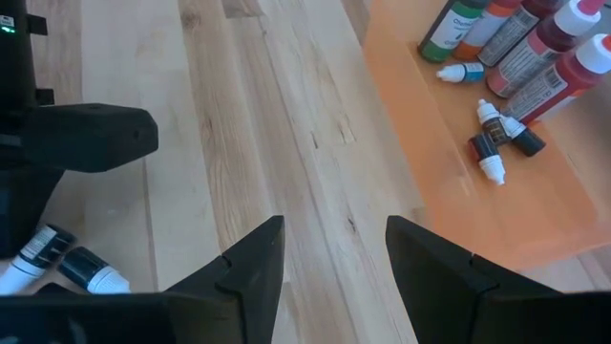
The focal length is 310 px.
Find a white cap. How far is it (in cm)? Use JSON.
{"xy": [493, 167], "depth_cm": 27.1}
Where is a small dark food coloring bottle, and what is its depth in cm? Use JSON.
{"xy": [86, 268], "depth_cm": 19.1}
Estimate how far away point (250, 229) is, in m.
0.233
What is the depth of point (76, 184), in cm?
22.6
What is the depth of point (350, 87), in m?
0.302
